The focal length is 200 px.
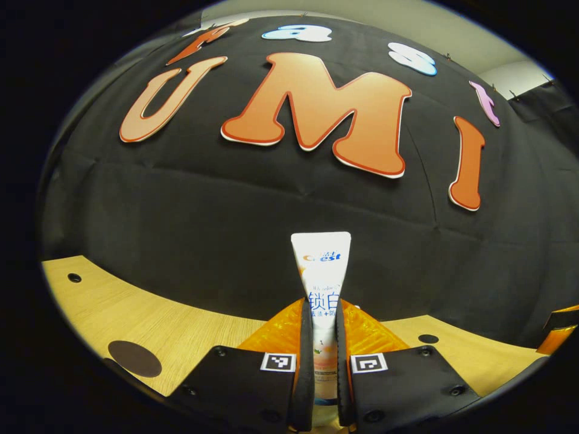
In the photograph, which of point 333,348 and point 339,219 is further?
point 339,219

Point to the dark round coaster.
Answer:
[134, 358]

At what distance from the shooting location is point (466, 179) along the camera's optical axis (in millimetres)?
368

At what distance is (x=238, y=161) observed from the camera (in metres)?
0.337

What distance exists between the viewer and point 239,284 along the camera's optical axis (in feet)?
1.153

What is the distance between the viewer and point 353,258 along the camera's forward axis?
366 mm

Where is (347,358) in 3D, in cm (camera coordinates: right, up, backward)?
(2.1, -7.0, -6.0)

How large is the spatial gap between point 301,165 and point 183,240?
281 millimetres

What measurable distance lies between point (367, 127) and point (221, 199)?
0.336m

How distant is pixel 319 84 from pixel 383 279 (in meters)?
0.525

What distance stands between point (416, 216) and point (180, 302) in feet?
1.925

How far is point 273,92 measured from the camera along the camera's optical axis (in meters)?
0.326

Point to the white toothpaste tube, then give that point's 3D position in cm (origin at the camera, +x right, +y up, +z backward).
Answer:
[321, 283], at (1.9, -4.9, -11.6)

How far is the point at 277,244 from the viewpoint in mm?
353

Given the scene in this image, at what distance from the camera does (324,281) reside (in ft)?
0.379

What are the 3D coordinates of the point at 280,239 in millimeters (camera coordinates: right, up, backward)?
(-17, -46, -353)

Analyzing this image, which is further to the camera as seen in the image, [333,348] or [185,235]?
[185,235]

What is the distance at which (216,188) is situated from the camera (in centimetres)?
33.7

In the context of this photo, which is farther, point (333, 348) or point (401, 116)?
point (401, 116)
